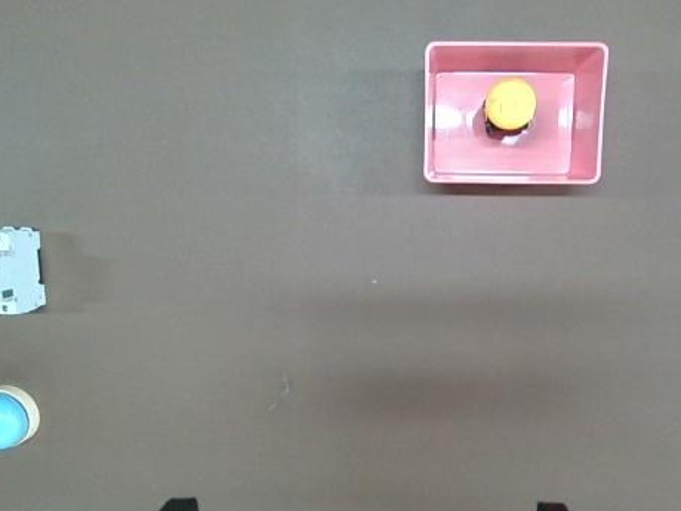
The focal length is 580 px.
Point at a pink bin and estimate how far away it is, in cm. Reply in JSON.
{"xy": [560, 150], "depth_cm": 52.7}
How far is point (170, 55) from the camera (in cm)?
52.0
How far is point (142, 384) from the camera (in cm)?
58.2
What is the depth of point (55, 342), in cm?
57.5
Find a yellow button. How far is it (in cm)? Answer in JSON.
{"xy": [511, 99], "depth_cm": 44.3}
